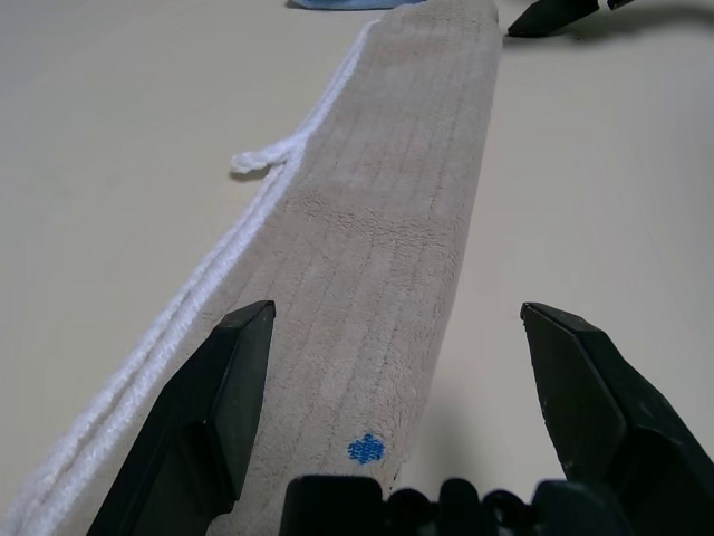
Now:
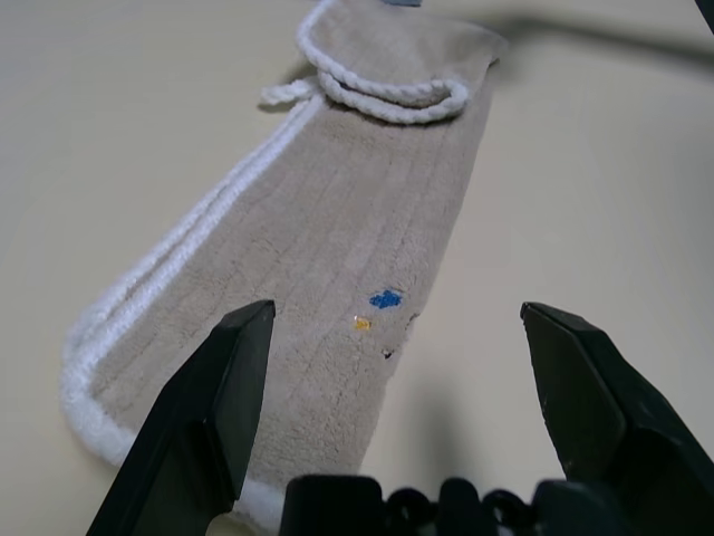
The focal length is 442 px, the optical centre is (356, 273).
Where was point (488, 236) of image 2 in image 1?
[498, 325]
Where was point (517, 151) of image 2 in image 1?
[534, 204]
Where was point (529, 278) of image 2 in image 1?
hidden
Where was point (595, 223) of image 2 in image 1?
[630, 300]
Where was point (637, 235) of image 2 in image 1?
[685, 314]
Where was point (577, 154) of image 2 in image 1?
[607, 204]
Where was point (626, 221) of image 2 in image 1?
[670, 295]
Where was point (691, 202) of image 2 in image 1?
out of view
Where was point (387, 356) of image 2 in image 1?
hidden
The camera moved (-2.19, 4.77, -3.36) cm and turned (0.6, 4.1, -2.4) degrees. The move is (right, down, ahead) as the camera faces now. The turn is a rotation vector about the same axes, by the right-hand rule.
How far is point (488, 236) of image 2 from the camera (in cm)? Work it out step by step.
Match in image 1: (498, 325)
Lens distortion: small
Corrected for the turn = (498, 325) rotated by (-0.6, -4.1, 2.4) degrees = (462, 334)
Shift in y = 334 - 236 = 98 px
Pixels from centre = 334 - 273 = 61 px
Depth = (focal length * move down - pixels from centre * move ahead) / shift = (442 * 4.77 - 61 * (-3.36)) / 98 = (2108.34 - (-204.96)) / 98 = 2313.3 / 98 = 23.6 cm
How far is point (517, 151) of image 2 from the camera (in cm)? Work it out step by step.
Match in image 1: (534, 204)
Lens distortion: small
Corrected for the turn = (534, 204) rotated by (-0.6, -4.1, 2.4) degrees = (501, 217)
Shift in y = 217 - 151 = 66 px
Pixels from centre = 217 - 273 = -56 px
Depth = (focal length * move down - pixels from centre * move ahead) / shift = (442 * 4.77 - (-56) * (-3.36)) / 66 = (2108.34 - 188.16) / 66 = 1920.18 / 66 = 29.1 cm
